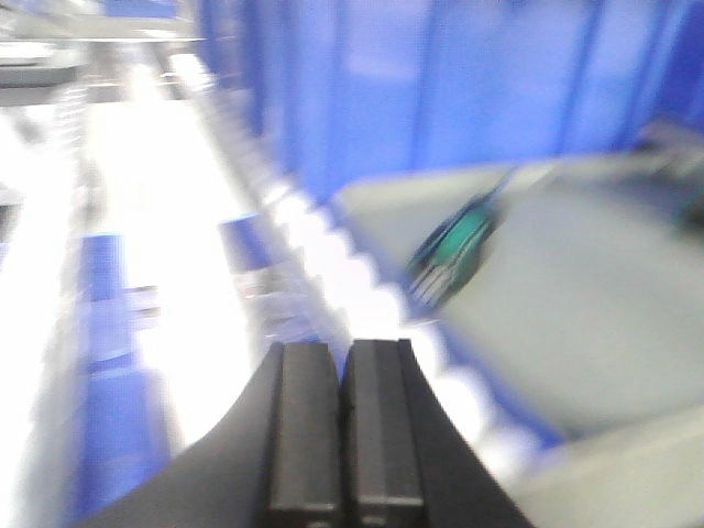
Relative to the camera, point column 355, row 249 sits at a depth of 0.33 meters.
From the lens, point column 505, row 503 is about 0.07 meters away.
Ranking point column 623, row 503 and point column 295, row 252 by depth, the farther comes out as point column 295, row 252.
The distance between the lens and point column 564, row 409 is 0.22 meters.
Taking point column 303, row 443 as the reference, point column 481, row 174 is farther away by 0.34 meters.
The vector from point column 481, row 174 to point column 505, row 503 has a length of 0.37 meters.
